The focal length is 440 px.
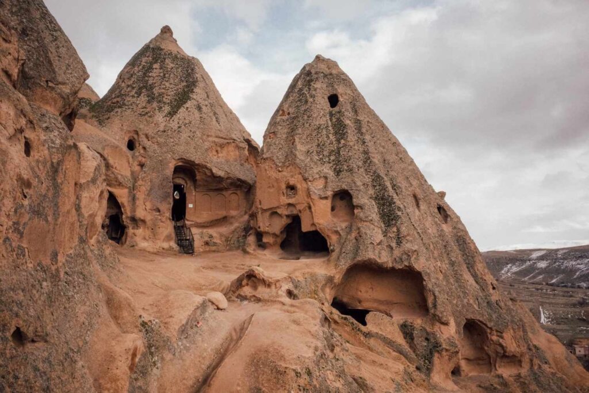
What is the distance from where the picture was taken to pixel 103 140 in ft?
43.5

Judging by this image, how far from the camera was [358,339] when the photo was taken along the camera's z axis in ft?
29.6

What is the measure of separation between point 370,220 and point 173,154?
7.10 m

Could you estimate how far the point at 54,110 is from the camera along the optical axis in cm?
645

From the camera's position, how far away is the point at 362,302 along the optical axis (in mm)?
11062

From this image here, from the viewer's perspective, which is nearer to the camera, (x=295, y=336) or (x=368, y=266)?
(x=295, y=336)

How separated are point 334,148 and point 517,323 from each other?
21.2 feet

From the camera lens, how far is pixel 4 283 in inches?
137

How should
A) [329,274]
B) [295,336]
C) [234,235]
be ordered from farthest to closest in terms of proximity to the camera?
[234,235] → [329,274] → [295,336]

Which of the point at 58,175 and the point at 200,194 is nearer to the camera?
the point at 58,175

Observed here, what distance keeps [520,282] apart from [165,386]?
43.7 meters

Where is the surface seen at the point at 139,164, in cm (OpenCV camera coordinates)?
(-496, -103, 1415)

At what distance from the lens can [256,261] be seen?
1175 centimetres

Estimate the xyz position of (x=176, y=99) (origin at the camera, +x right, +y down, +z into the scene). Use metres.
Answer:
(-4.19, -3.44, 15.76)

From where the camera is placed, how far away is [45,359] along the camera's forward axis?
11.9 ft

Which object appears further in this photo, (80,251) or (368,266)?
(368,266)

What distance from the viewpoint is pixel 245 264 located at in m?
11.3

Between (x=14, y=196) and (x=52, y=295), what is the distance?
1.04 m

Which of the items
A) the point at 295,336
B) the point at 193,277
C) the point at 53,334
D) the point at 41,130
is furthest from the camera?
the point at 193,277

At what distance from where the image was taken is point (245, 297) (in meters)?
7.64

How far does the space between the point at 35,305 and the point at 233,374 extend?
238cm

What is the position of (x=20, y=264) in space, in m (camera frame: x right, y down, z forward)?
(-2.34, 0.59, 3.79)

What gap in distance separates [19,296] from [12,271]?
0.68ft
